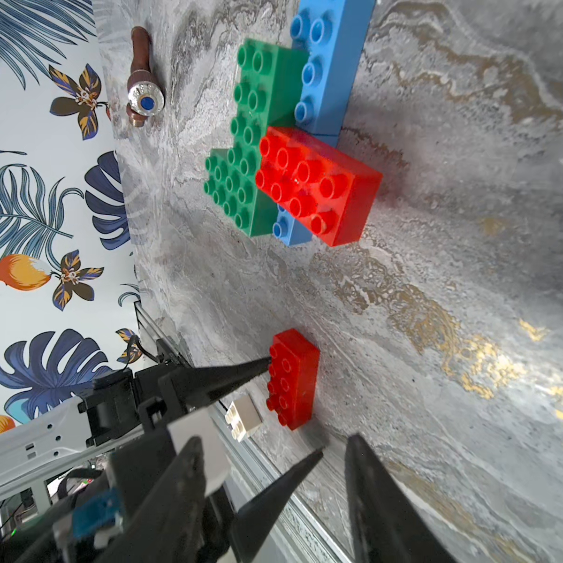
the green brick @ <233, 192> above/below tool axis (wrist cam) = Up 4.3 cm.
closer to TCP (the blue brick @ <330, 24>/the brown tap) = The blue brick.
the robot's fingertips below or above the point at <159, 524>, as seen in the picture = Above.
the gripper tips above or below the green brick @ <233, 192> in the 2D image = Below.
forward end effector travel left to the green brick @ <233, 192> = 13.7 cm.
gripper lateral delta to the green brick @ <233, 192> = Left 3.0 cm.
